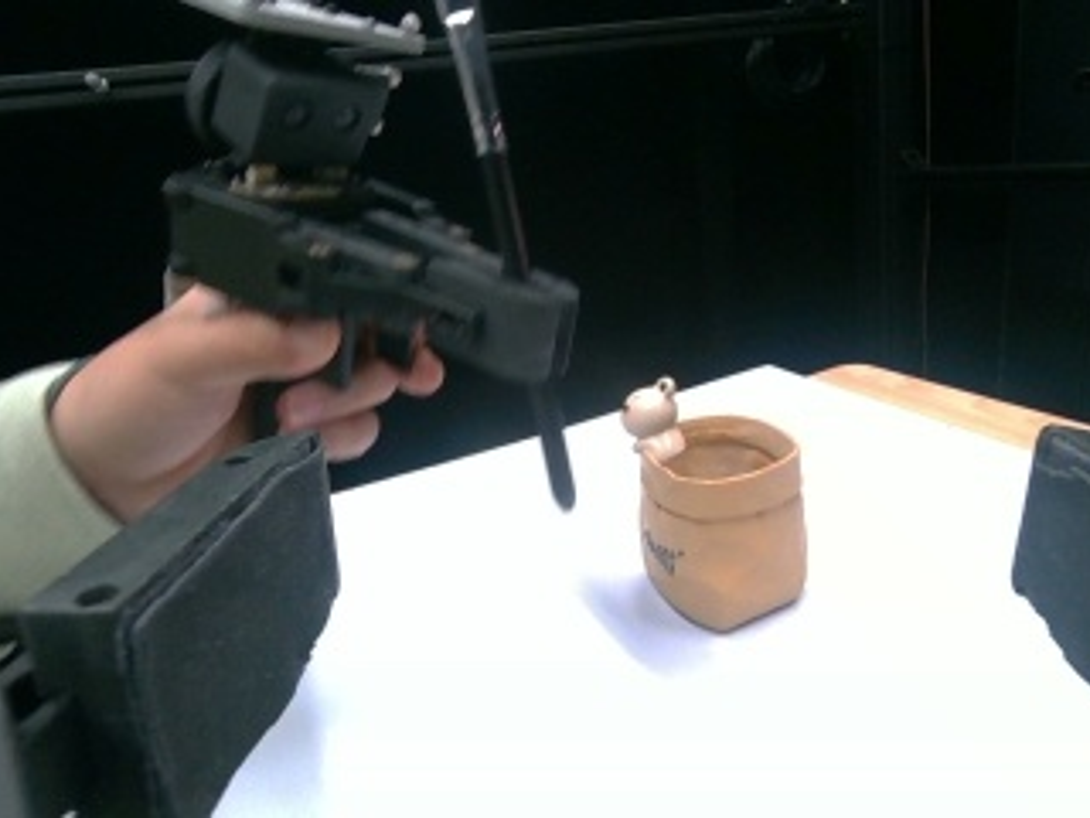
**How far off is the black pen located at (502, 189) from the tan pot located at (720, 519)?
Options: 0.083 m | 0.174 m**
0.174 m

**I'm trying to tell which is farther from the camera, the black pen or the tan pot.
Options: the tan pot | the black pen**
the tan pot

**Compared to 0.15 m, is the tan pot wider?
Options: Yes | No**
No

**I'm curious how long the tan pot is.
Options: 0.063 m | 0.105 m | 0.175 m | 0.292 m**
0.105 m

